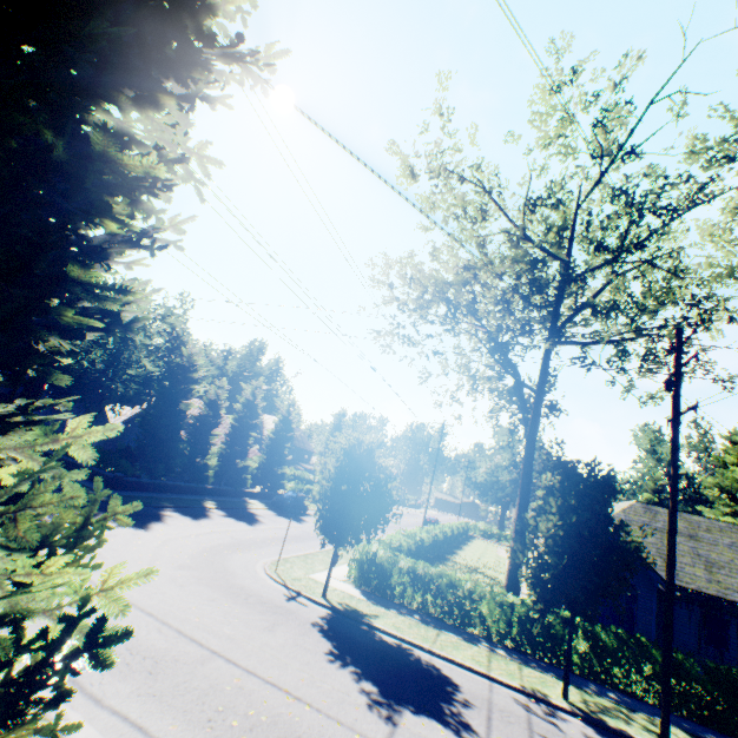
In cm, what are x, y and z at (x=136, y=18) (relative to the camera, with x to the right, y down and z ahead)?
(-198, -297, 318)

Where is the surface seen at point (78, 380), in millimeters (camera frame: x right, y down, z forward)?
(-20476, 822, 26359)

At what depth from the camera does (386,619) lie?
43.8ft

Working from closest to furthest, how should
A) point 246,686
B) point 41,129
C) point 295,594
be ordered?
point 41,129 < point 246,686 < point 295,594

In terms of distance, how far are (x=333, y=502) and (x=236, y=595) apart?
4360 mm

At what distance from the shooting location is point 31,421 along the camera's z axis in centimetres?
279

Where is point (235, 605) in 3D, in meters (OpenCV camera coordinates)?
(-4.05, 7.15, 11.34)

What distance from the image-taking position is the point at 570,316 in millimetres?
18272

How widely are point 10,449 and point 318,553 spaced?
65.5 ft

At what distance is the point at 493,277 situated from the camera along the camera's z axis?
1954cm

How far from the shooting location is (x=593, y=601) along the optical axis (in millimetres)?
10837

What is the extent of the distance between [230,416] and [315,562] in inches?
768

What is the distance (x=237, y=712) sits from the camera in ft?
22.5

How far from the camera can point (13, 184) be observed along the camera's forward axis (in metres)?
2.67

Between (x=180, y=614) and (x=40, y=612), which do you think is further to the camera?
(x=180, y=614)

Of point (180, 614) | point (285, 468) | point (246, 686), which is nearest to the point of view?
point (246, 686)

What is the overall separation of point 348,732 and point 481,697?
4.69 meters

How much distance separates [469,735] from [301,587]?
25.3 feet

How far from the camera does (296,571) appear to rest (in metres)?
16.1

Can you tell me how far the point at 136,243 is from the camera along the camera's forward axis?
11.7ft

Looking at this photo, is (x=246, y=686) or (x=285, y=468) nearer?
(x=246, y=686)

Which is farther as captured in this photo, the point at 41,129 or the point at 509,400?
the point at 509,400

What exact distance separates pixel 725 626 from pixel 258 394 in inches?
1380
